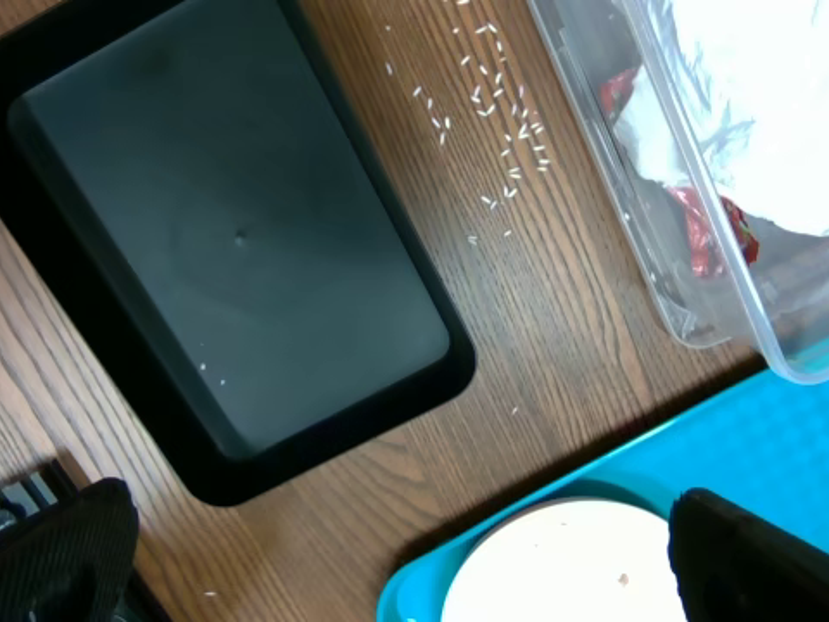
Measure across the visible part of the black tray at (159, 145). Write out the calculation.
Real size ~ 19.1 cm
Edges: (60, 303), (367, 144)
Size in the image = sqrt((367 - 60)**2 + (303 - 144)**2) = 346 px
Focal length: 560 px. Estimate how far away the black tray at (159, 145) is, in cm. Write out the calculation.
Distance = focal length * real size / size in the image = 560 * 19.1 / 346 = 30.9 cm
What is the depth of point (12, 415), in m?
0.348
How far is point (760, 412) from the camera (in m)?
0.375
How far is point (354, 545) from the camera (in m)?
0.383
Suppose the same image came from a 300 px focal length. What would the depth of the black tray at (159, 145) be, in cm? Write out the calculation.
Distance = focal length * real size / size in the image = 300 * 19.1 / 346 = 16.6 cm
